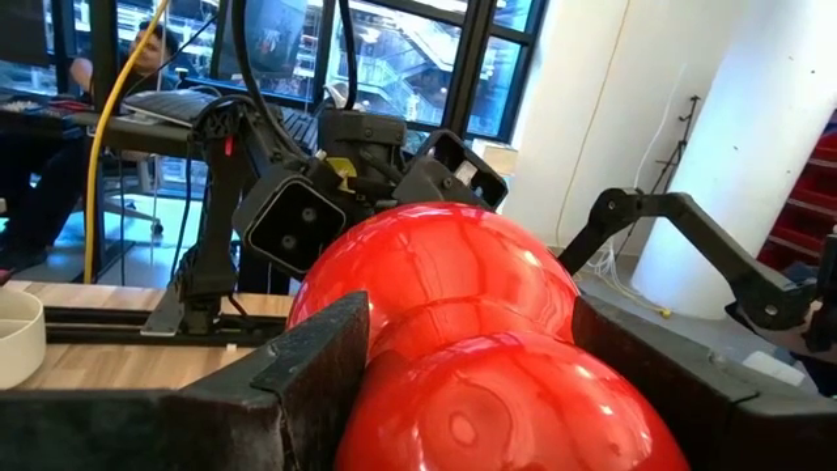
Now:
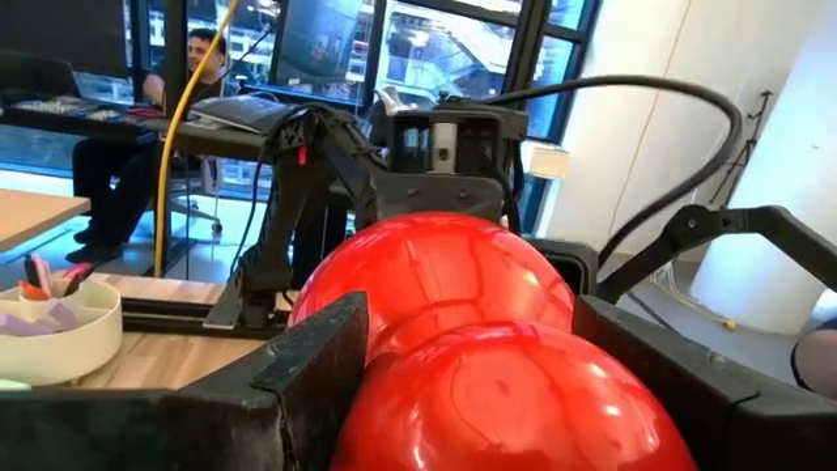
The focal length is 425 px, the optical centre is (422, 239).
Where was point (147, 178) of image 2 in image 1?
[74, 176]
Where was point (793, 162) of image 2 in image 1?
[718, 162]
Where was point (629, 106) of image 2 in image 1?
[573, 109]
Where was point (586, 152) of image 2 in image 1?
[534, 151]
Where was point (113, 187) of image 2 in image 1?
[33, 186]
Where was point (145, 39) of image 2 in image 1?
[69, 24]
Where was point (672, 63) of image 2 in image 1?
[612, 67]
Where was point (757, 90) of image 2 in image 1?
[687, 95]
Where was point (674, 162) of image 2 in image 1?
[615, 161]
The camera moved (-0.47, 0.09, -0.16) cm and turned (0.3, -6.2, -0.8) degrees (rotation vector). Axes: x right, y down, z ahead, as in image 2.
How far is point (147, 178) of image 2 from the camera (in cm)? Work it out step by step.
In image 1: (74, 176)
Lens distortion: small
Corrected for the turn = (74, 176) rotated by (-0.3, 6.2, 0.8) degrees = (146, 179)
Disparity in x = 146 − 147 = -1 px, too small to triangulate
Depth by eye ≈ 196.5 cm
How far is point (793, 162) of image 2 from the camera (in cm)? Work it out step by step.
In image 1: (718, 162)
Lens distortion: small
Corrected for the turn = (718, 162) rotated by (-0.3, 6.2, 0.8) degrees = (793, 162)
Disparity in x = 793 − 793 = 0 px, too small to triangulate
Depth by eye ≈ 199.0 cm
